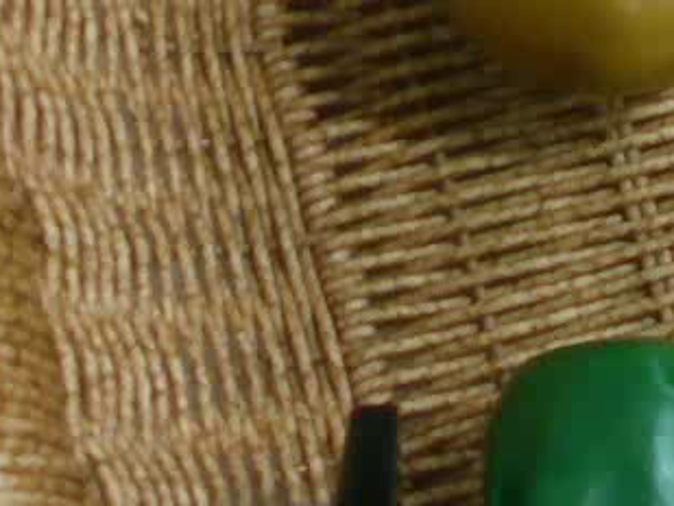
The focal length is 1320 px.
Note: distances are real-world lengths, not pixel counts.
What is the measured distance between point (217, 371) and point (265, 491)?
0.071ft

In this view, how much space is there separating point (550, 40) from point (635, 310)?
5.5 cm

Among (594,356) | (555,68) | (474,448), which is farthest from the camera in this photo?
(474,448)

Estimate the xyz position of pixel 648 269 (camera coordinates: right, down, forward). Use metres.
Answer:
(0.054, 0.003, 0.227)

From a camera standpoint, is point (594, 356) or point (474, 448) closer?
point (594, 356)

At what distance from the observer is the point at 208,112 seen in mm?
236

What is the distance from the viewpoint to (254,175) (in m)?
0.236

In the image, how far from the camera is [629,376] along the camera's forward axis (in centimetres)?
17.7

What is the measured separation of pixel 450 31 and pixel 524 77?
0.109 ft

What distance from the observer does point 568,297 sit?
229mm

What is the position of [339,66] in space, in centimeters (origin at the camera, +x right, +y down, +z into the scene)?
(0.0, -3.4, 24.0)

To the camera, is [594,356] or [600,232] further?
[600,232]

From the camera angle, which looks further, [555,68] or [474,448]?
[474,448]

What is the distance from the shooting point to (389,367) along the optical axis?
23.1 centimetres

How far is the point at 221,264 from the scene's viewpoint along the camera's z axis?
23.1 cm

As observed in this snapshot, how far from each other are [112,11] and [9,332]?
0.208ft

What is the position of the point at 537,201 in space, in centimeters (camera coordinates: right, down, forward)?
(3.5, -0.9, 23.1)

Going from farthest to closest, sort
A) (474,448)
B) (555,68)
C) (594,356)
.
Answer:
(474,448) > (555,68) > (594,356)

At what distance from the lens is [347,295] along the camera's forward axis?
23.4 cm

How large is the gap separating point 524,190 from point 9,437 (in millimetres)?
96

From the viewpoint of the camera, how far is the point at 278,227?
23.5cm

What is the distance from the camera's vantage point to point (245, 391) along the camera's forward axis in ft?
0.741
